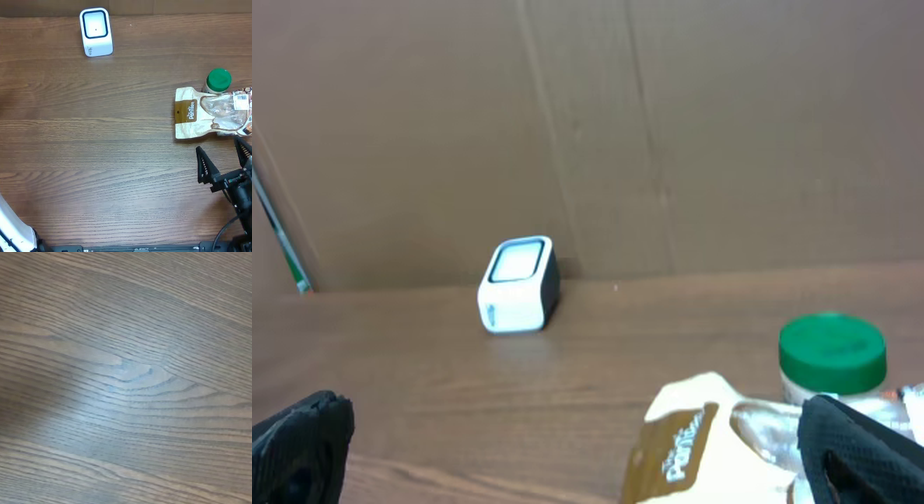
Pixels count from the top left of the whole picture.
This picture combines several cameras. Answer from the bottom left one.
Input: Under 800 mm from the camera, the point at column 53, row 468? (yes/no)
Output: yes
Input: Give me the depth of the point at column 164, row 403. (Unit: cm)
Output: 36.9 cm
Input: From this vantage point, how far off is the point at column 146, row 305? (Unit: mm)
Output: 360 mm
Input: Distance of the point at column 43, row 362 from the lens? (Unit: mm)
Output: 332 mm
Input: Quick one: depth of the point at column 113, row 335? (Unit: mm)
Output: 351 mm
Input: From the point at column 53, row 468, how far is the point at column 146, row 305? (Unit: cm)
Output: 21.8 cm
